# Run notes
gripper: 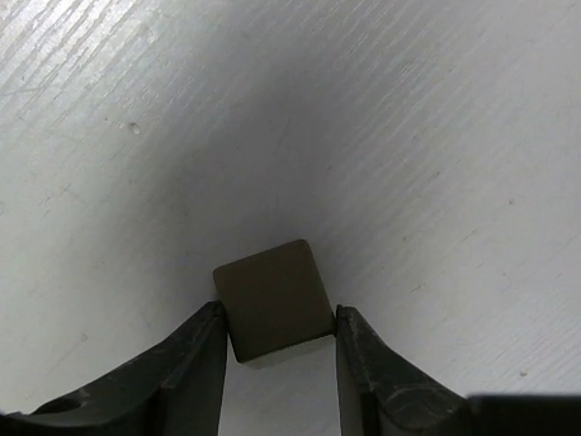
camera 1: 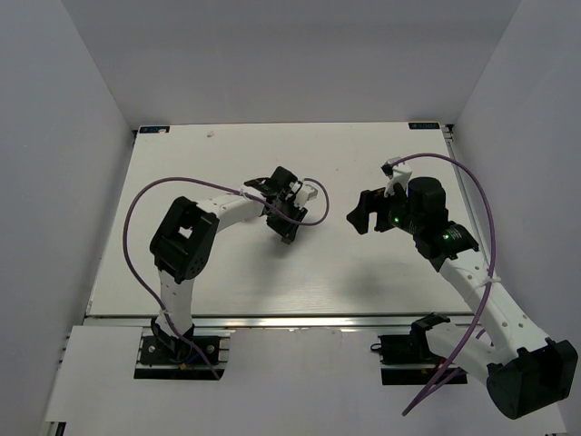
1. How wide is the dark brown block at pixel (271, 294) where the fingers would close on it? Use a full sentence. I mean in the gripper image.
To grasp the dark brown block at pixel (271, 294), the gripper must open about 2.8 cm.
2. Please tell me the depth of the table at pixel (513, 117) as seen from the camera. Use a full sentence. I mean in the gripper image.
Seen from the camera, the table at pixel (513, 117) lies at a depth of 13.9 cm.
